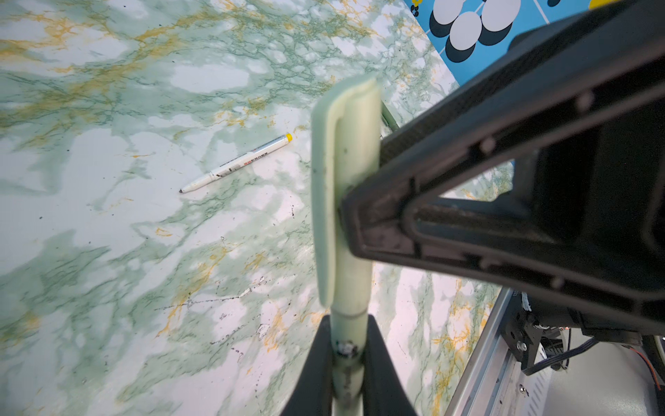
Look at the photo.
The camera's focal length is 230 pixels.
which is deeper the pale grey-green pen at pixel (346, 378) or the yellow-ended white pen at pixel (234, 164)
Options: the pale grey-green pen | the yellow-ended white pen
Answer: the yellow-ended white pen
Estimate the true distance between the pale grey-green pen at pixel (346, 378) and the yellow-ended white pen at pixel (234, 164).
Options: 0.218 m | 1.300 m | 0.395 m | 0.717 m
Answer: 0.218 m
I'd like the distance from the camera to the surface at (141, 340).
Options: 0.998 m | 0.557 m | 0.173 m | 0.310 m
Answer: 0.173 m
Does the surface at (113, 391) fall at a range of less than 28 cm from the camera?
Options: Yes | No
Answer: Yes
